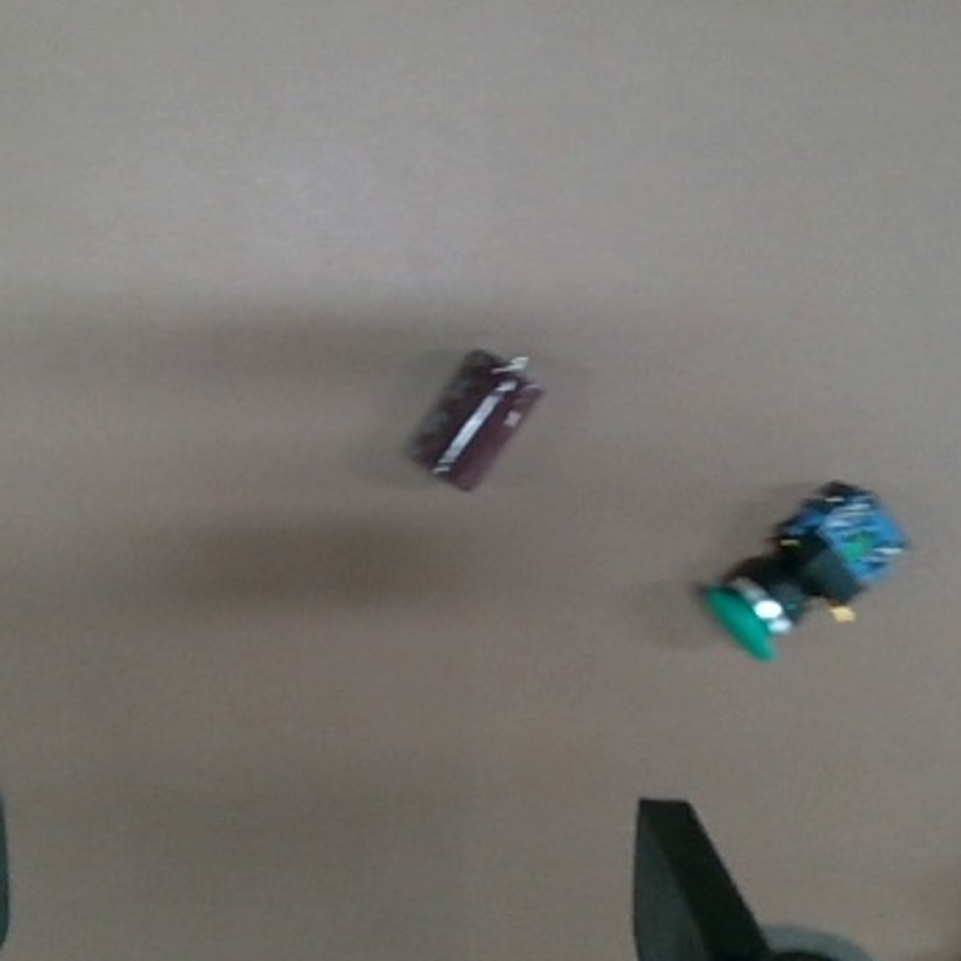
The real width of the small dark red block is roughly 31mm.
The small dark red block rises 25mm from the table.
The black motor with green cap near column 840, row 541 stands 28mm high.
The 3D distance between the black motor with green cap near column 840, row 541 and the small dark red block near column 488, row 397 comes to 156mm.
